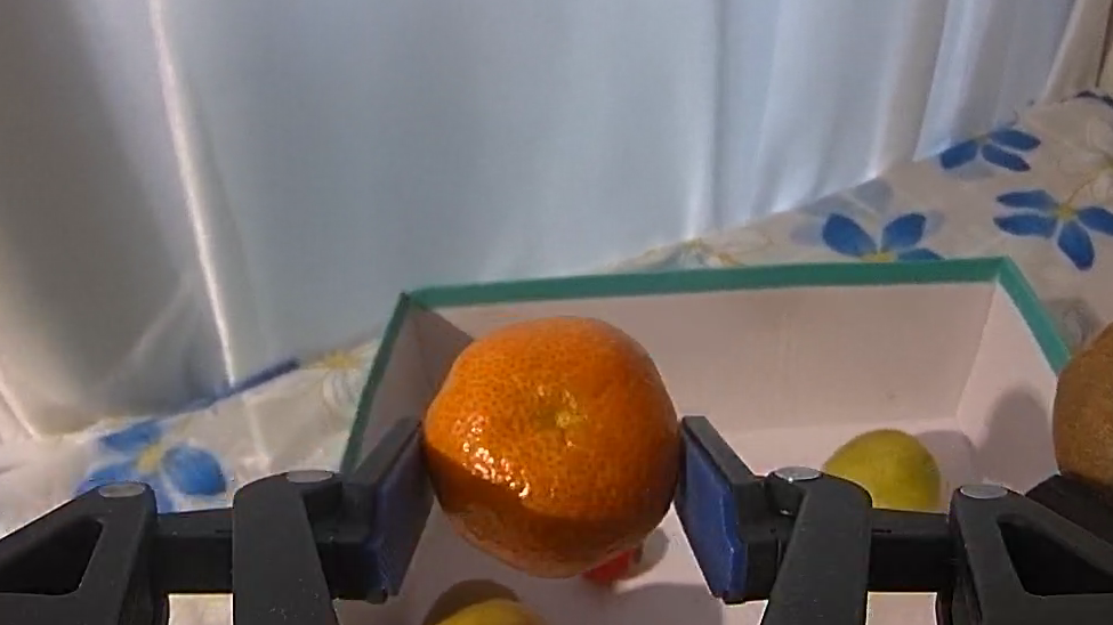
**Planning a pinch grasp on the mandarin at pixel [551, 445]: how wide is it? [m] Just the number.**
0.039

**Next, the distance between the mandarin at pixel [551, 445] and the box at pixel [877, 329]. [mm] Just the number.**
305

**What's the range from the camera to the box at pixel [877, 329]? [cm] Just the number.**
38.3

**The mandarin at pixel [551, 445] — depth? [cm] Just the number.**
12.2

